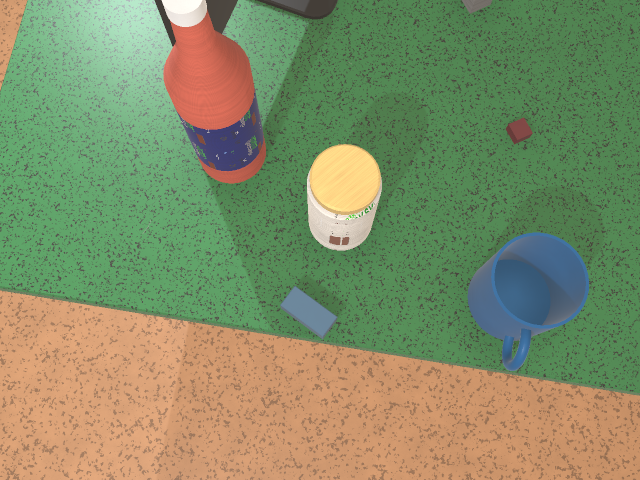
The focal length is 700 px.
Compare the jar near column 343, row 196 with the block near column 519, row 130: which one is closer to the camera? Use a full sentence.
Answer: From the camera's viewpoint, the closer of the jar near column 343, row 196 and the block near column 519, row 130 is the jar.
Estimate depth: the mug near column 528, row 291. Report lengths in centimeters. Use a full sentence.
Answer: The camera is separated from the mug near column 528, row 291 by 74.7 centimetres.
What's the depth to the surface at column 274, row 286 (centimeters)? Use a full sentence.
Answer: The surface at column 274, row 286 lies at roughly 75.2 centimetres from the camera.
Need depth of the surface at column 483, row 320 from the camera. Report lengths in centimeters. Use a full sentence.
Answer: From the lens, the surface at column 483, row 320 is about 71.6 centimetres away.
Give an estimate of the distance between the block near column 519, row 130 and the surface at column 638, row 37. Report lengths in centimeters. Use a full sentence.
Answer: The segment joining the block near column 519, row 130 and the surface at column 638, row 37 has a length of 19.7 centimetres.
